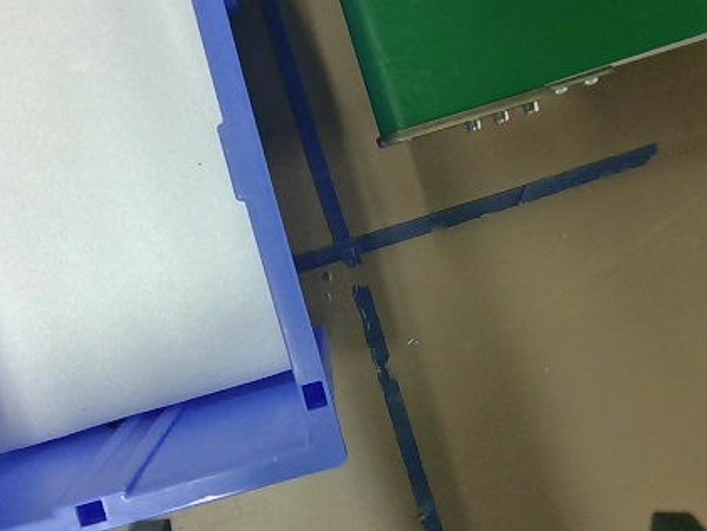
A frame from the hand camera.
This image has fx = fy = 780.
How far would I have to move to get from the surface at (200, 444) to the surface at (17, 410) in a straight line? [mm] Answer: The distance is about 118 mm.
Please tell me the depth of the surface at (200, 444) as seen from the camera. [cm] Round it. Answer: Depth: 34 cm.
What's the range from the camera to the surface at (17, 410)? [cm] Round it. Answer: Depth: 40 cm.
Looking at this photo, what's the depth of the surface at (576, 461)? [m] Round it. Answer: About 0.45 m.
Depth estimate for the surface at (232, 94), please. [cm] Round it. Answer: The surface at (232, 94) sits about 29 cm away.
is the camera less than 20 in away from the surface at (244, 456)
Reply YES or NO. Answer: YES
